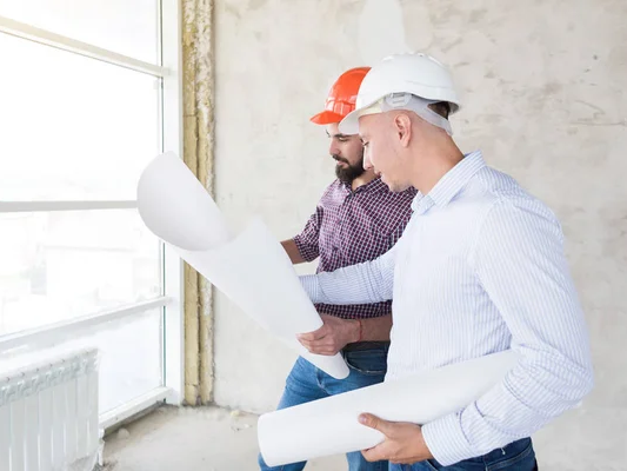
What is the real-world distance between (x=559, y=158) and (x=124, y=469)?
8.53 feet

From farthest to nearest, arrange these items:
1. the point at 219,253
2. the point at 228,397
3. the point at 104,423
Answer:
the point at 228,397 > the point at 104,423 > the point at 219,253

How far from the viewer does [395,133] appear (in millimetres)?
1126

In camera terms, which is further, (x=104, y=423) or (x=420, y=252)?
(x=104, y=423)

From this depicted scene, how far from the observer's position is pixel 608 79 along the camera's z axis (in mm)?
2451

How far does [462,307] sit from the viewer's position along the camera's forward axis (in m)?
1.02

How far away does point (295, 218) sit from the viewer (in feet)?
10.2

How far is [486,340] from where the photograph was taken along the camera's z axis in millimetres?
1020

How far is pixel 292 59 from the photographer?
3041 millimetres

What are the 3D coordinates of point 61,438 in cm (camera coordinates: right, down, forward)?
(-105, 85, 219)

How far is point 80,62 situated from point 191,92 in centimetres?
73

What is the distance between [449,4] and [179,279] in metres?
2.18

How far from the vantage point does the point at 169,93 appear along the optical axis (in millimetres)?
3225

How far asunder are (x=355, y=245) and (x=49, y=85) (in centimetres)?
170

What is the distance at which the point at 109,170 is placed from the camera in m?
2.87

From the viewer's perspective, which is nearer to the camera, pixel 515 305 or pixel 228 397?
pixel 515 305

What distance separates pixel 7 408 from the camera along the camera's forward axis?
194cm

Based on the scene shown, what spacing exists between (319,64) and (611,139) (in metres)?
1.52

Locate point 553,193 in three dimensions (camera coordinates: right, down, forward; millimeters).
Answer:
(1152, -201, 2581)

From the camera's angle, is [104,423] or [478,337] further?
[104,423]

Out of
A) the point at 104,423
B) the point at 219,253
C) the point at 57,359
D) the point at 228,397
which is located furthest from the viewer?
the point at 228,397

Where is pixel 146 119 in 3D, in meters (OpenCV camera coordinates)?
(-1.00, -0.69, 3.16)

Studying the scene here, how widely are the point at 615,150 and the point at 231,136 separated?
2045mm
